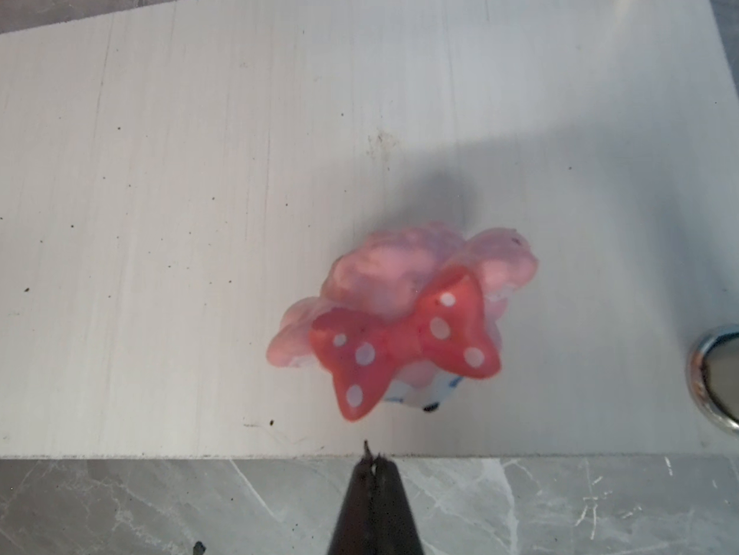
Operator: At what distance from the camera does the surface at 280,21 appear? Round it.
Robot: About 18 cm.
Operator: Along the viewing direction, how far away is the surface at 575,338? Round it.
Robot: About 13 cm.
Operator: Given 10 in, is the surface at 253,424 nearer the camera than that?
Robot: Yes.
